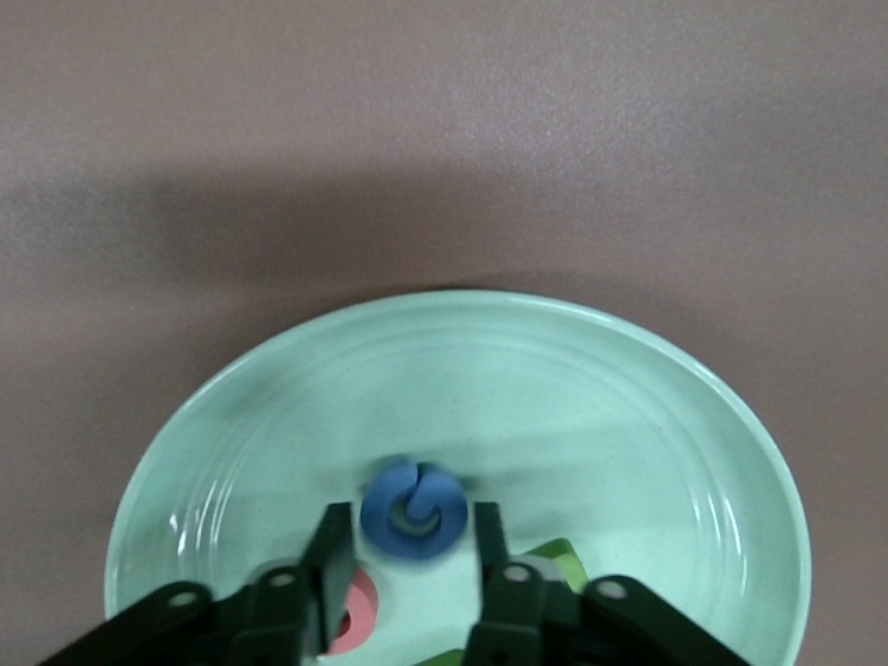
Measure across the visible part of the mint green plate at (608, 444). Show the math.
True size ≈ 16.5 cm
Edge pixels: (154, 442), (795, 490)
Apparent size = √((795 − 154)² + (490 − 442)²) = 643 px
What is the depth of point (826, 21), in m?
0.13
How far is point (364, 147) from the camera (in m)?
0.14
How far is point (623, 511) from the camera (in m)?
0.17
